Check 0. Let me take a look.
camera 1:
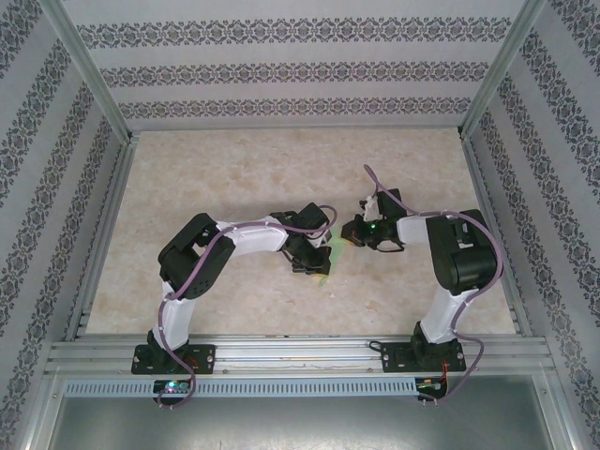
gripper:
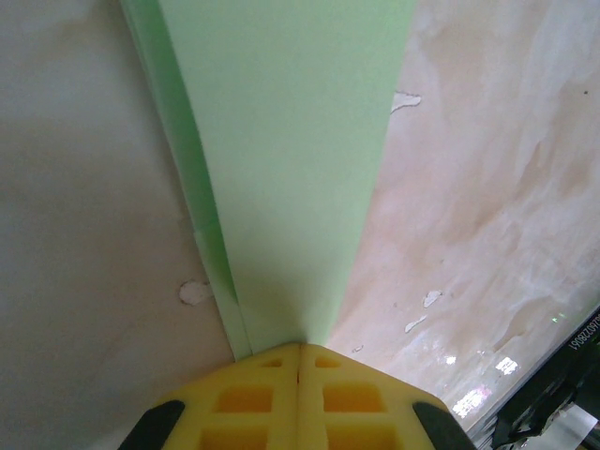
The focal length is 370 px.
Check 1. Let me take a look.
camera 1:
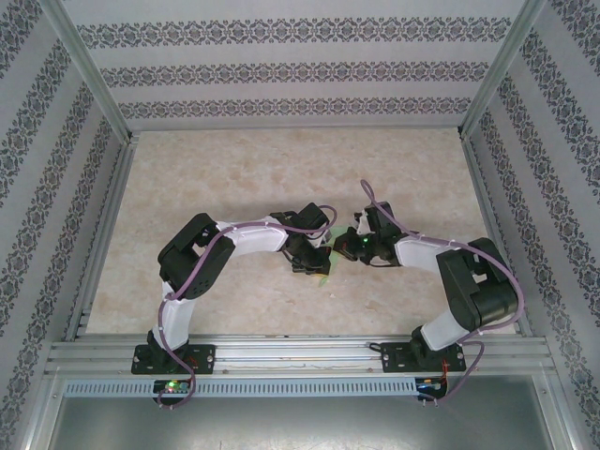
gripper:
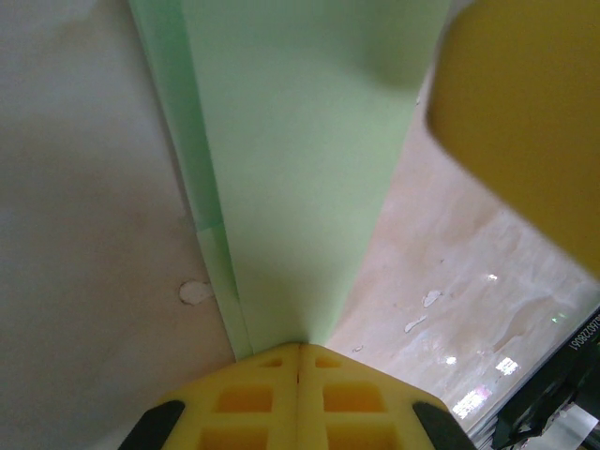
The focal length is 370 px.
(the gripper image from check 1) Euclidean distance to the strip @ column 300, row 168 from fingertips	53 mm
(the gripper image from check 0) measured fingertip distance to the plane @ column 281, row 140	58 mm
